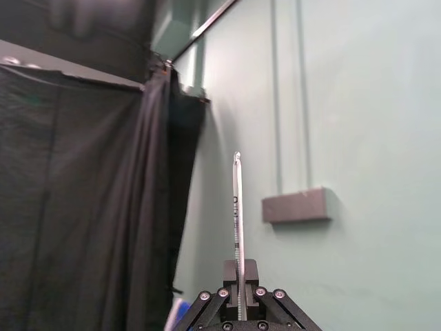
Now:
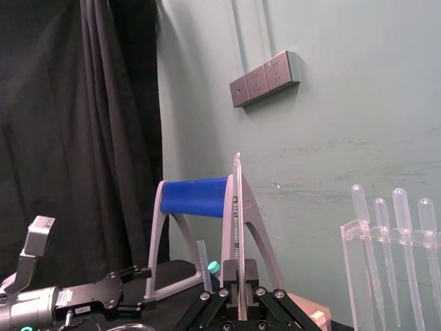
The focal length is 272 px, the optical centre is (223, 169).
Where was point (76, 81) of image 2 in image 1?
[119, 163]
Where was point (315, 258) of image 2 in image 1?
out of view
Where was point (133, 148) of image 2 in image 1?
[156, 240]
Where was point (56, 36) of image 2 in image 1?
[114, 123]
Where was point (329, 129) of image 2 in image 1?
[360, 276]
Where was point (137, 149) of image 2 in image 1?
[159, 242]
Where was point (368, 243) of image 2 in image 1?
out of view
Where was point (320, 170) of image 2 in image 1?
[347, 317]
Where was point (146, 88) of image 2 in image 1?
[180, 178]
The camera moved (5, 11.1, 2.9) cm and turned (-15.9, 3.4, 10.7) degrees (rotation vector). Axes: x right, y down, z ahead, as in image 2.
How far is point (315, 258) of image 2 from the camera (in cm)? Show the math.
In image 1: out of view, so can't triangulate
Estimated depth ≈ 79.3 cm
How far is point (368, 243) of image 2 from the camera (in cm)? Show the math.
In image 1: out of view, so can't triangulate
Estimated depth ≈ 34.3 cm
